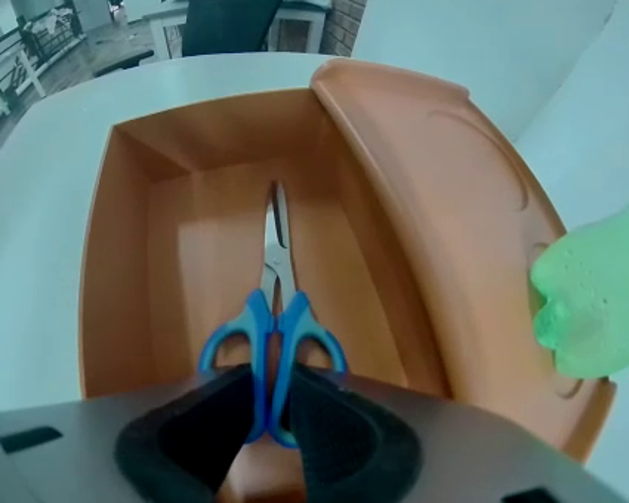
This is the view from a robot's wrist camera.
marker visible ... 0
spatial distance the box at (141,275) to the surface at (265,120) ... 4.8 inches
